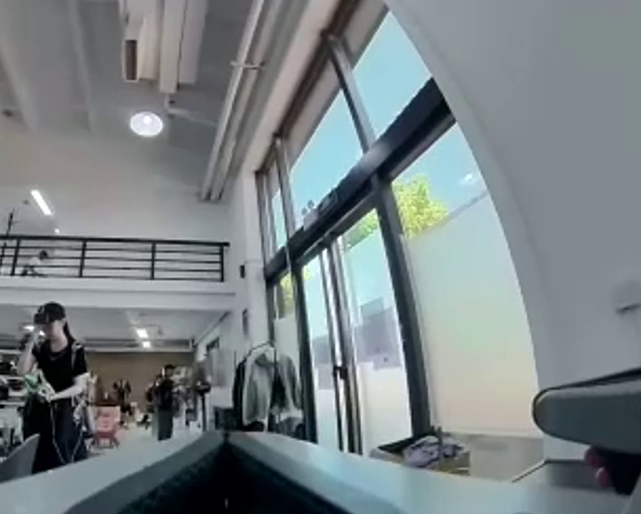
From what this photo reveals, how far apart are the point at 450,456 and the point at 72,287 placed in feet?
17.108

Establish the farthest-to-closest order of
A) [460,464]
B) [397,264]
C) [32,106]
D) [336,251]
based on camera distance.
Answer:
[32,106]
[336,251]
[397,264]
[460,464]

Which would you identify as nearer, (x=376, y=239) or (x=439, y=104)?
(x=439, y=104)

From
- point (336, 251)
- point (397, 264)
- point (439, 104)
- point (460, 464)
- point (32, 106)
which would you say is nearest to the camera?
point (460, 464)

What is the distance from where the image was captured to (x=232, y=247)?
5.437 metres

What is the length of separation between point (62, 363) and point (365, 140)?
111.71 inches

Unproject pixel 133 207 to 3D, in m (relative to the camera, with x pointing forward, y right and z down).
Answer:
(5.099, -3.344, -0.978)

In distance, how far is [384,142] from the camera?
92.61 inches

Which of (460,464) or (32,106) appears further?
(32,106)

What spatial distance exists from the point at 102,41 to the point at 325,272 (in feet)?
14.057

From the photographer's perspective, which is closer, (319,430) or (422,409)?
(422,409)

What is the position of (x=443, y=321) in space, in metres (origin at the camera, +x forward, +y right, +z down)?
(1.936, 0.749, 0.372)

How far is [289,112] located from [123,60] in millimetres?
2243

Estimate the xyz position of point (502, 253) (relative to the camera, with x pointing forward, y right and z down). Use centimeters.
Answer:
(161.3, 92.5, -2.4)

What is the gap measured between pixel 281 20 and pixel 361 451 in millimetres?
4372

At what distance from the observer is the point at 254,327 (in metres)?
4.294

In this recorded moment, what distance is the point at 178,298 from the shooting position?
4.838 metres

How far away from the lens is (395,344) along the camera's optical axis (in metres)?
2.278

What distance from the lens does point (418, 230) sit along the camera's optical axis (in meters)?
2.188

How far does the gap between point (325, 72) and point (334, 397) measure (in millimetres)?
3356

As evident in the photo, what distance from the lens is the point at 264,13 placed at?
3050mm

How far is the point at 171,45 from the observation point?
11.277ft

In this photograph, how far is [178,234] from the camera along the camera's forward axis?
5.339 meters
